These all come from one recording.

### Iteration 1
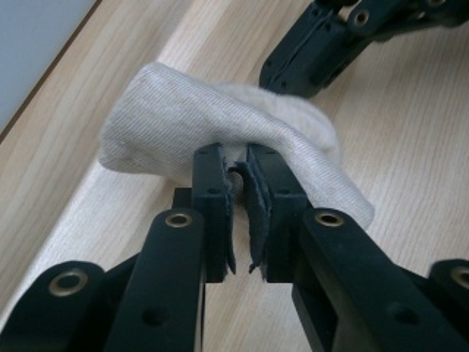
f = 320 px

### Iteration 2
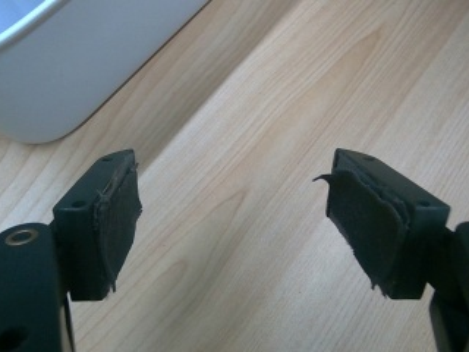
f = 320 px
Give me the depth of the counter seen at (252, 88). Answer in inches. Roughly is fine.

8

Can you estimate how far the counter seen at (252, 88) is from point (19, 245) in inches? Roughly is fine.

6

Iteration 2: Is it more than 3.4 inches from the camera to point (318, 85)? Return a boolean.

True

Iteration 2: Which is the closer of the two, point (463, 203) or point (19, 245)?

point (19, 245)

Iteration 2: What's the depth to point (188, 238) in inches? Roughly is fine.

6

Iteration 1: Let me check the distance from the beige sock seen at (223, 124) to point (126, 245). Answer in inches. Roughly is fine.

3

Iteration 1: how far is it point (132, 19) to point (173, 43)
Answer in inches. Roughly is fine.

1

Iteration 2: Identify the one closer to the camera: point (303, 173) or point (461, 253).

point (461, 253)

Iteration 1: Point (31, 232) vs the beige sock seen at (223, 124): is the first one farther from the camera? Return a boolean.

True

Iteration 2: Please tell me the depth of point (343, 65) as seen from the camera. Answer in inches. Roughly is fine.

8

